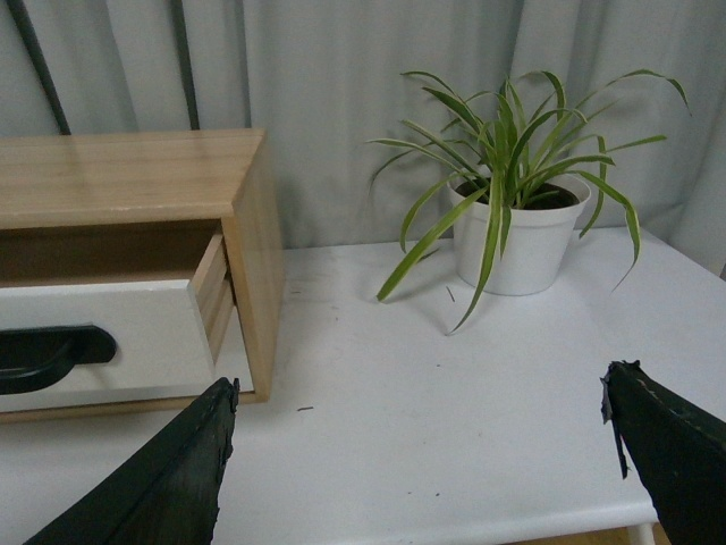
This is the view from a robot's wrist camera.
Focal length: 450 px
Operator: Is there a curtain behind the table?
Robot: Yes, a grey curtain hangs behind the table.
Operator: Is point column 374, row 98 less than 40cm out from the lens? Reply YES or NO.
Robot: NO
Operator: Less than 15cm from the camera: is that where the drawer at column 115, row 329 is? Reply YES or NO.
Robot: NO
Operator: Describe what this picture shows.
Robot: A white table holds a wooden cabinet with a partly open white-fronted drawer and a leafy green plant in a white pot, with a grey curtain behind and two dark gripper fingers in the foreground.
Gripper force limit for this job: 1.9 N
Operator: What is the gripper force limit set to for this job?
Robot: The gripper force limit is 1.9 N.
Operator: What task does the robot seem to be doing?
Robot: Opening or closing a drawer
Operator: In this picture, how far from the camera is point column 368, row 486?
Robot: 37.8cm
